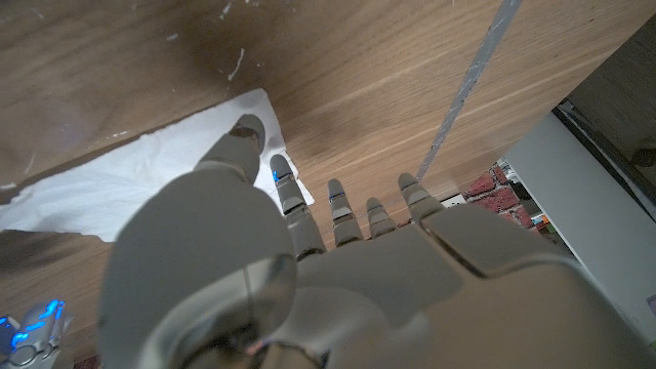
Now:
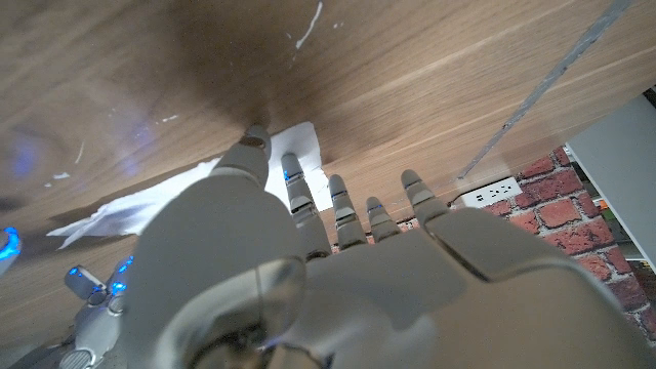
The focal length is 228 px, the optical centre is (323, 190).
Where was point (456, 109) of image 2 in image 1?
[383, 131]
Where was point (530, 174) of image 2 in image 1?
[476, 192]
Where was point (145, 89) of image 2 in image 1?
[96, 108]
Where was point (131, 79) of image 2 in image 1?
[84, 100]
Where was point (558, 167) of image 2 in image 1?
[498, 185]
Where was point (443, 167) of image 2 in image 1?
[390, 184]
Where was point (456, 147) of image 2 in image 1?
[396, 165]
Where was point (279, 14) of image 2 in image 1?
[210, 55]
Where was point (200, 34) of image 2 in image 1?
[145, 67]
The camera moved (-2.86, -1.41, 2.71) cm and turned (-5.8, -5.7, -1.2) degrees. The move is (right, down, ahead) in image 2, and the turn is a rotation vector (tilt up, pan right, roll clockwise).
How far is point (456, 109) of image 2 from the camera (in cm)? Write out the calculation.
In image 1: (383, 131)
Lens distortion: small, but non-square pixels can throw off triangulation
Depth by eye ≈ 20.1 cm
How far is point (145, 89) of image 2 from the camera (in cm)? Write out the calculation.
In image 1: (96, 108)
Lens distortion: small, but non-square pixels can throw off triangulation
Depth by eye ≈ 10.2 cm
